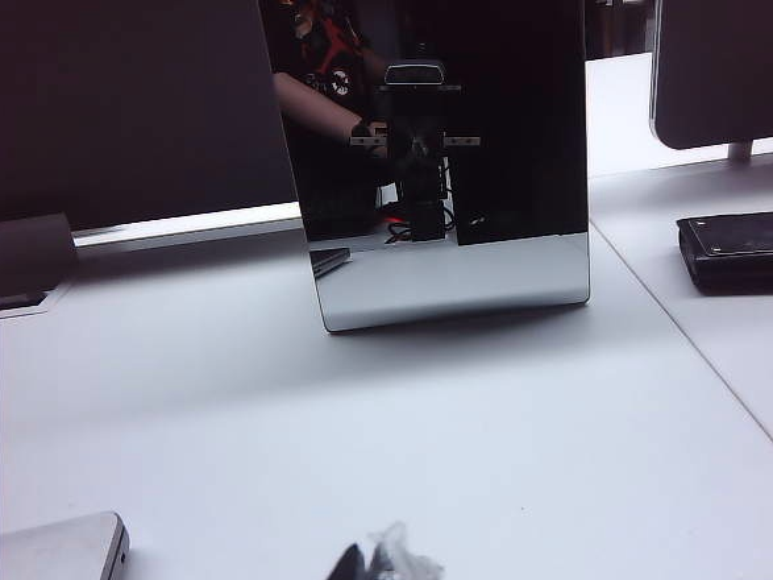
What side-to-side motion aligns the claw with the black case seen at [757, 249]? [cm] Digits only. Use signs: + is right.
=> +23.8
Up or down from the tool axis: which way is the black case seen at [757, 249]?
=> down
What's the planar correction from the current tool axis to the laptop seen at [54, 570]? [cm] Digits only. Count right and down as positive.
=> -15.2, +14.7
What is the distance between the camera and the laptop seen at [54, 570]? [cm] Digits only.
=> 25.8
